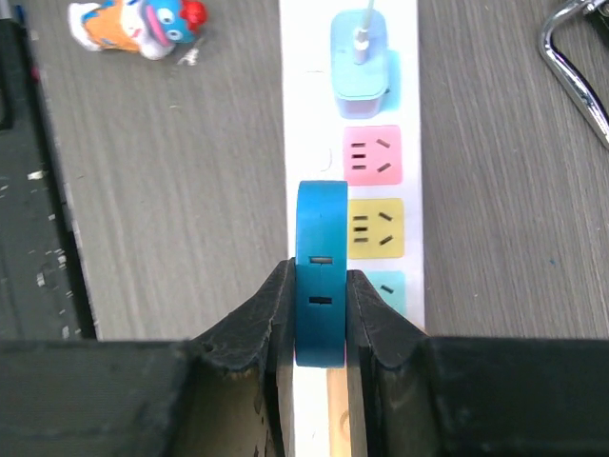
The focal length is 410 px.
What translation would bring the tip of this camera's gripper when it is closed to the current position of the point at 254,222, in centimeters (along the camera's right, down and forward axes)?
(-3.9, -2.1, 12.1)

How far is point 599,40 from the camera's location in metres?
0.246

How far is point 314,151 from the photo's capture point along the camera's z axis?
23.5cm

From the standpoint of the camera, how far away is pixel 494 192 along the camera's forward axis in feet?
0.842

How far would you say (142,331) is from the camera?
280mm

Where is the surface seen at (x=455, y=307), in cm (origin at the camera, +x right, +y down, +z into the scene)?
(9.8, 5.2, 26.1)

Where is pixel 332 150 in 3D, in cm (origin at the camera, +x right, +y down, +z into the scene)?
(1.6, -4.4, 23.5)

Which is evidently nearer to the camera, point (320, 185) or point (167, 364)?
point (167, 364)

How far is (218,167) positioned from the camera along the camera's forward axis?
10.69 inches

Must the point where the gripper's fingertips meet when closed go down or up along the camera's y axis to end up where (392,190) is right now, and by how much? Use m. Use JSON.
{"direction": "up", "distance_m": 0.039}

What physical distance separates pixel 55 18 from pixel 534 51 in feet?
1.019

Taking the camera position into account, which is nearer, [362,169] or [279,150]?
[362,169]

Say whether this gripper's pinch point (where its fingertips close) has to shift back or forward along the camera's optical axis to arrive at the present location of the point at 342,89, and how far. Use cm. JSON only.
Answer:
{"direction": "forward", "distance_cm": 4.3}

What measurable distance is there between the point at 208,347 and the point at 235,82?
0.739ft

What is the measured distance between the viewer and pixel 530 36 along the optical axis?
9.88 inches

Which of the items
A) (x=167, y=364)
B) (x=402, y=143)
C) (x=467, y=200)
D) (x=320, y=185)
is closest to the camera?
(x=167, y=364)

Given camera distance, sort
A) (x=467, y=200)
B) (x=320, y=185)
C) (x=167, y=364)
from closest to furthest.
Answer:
(x=167, y=364), (x=320, y=185), (x=467, y=200)

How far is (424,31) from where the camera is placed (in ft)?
0.842

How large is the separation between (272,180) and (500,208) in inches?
5.84

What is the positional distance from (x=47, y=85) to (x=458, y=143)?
27.1cm

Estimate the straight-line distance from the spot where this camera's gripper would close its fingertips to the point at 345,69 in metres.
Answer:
0.102

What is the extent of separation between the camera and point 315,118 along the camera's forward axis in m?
0.235

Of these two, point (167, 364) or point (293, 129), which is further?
point (293, 129)

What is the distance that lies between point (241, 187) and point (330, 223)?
0.150 metres

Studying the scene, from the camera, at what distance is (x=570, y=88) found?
9.60 inches

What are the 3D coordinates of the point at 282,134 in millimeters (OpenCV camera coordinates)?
(-14, -60, 267)

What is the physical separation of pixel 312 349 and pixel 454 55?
0.215 meters
